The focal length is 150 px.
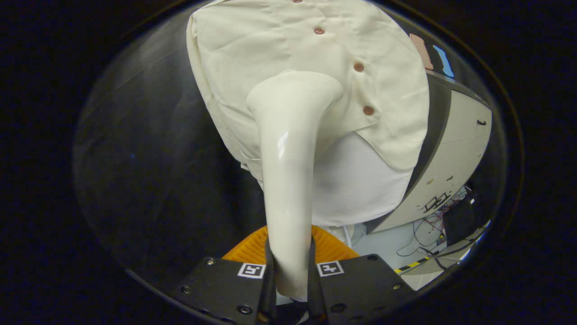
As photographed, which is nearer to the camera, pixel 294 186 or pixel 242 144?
pixel 294 186

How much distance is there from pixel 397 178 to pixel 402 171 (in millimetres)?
23

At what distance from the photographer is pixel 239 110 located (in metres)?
0.20

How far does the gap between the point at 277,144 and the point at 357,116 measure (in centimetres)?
15.4

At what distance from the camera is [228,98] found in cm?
18.8

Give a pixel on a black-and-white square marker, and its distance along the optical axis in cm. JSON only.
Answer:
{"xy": [330, 268], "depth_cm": 6.1}

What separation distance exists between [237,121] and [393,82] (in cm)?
24.6

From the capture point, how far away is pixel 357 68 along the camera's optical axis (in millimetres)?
137

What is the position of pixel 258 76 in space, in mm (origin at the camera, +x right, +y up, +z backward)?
(-47, 145, -162)

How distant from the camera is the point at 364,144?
218 mm

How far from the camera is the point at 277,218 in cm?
9.4

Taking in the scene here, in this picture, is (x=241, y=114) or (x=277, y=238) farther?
(x=241, y=114)

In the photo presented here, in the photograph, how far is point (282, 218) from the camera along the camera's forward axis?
0.304 ft

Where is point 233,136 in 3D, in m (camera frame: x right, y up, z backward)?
(-0.107, 0.066, -0.249)

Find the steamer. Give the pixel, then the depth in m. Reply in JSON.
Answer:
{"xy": [288, 180], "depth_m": 0.093}

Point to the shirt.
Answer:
(279, 54)

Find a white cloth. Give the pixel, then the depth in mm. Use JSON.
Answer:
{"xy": [356, 185], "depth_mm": 270}

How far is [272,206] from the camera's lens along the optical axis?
0.10m

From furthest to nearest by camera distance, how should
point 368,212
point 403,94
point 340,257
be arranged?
point 368,212, point 403,94, point 340,257

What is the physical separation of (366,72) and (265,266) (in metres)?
0.25

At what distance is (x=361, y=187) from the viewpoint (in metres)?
0.27
